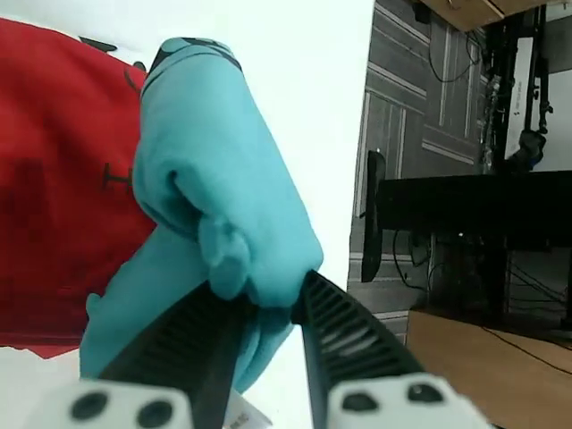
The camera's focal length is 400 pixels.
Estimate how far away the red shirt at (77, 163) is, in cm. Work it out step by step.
Actual size ≈ 16.6 cm
Opposite edges: (77, 40), (77, 347)
Size in pixels = 347 - 40 = 307 px
Depth = focal length × actual size / size in pixels = 400 × 16.6 / 307 = 21.6 cm
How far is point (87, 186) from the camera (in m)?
0.212
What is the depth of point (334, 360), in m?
0.090
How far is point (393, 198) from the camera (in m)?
1.419
